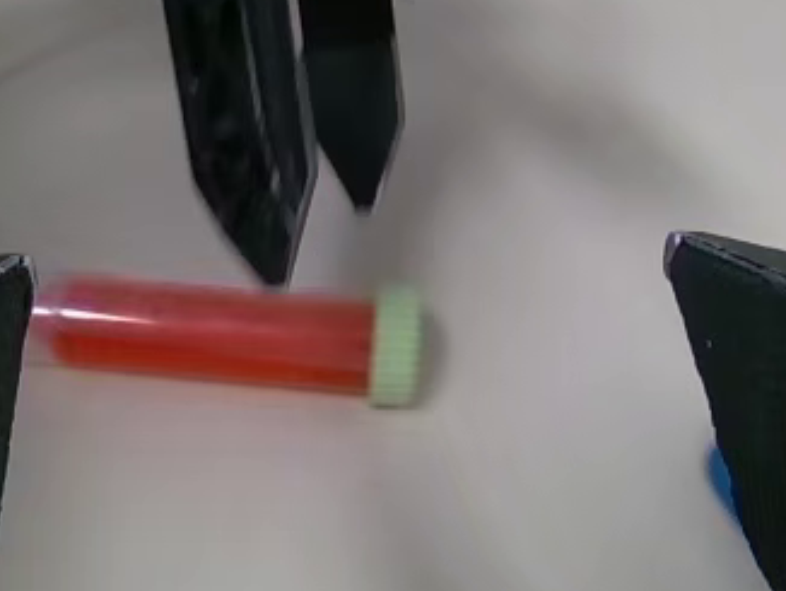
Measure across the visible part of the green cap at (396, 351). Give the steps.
Physical span ≈ 3.2 cm
Edge pixels: (393, 407), (400, 289)
Apparent span = √((400 - 393)² + (407 - 289)²) = 118 px
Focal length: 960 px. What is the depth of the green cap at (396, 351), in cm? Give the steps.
Distance from the camera = focal length × physical span / apparent span = 960 × 3.2 / 118 = 26.0 cm
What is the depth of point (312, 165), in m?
0.22
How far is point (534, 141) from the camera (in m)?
0.37
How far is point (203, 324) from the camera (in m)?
0.26
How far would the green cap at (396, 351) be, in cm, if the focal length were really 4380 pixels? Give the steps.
Distance from the camera = focal length × physical span / apparent span = 4380 × 3.2 / 118 = 118.8 cm
